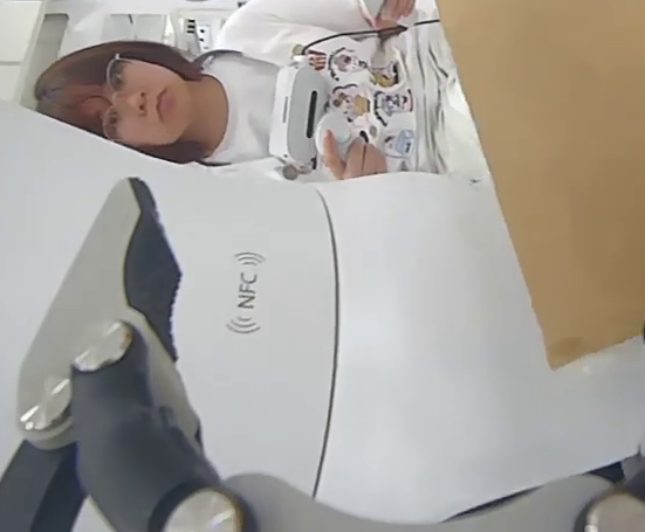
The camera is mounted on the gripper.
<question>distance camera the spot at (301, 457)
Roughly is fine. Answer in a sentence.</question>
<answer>The distance from the camera to the spot at (301, 457) is 26 centimeters.</answer>
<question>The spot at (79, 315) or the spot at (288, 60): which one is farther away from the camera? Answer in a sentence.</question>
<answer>Measured from the camera, the farther of the spot at (79, 315) and the spot at (288, 60) is the spot at (288, 60).</answer>
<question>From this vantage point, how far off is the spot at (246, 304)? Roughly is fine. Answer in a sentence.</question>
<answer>The spot at (246, 304) appears at a camera distance of 26 centimeters.</answer>
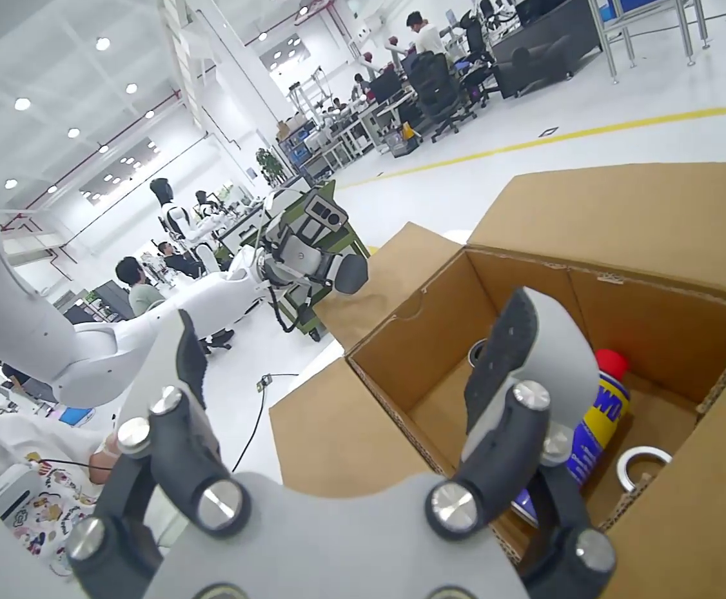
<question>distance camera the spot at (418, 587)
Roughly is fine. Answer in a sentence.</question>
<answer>The distance from the camera to the spot at (418, 587) is 5 centimeters.</answer>
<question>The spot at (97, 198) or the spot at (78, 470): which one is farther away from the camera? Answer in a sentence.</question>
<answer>Measured from the camera, the farther of the spot at (97, 198) and the spot at (78, 470) is the spot at (97, 198).</answer>
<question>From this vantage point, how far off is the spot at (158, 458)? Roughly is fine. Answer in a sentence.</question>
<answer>The spot at (158, 458) appears at a camera distance of 6 centimeters.</answer>
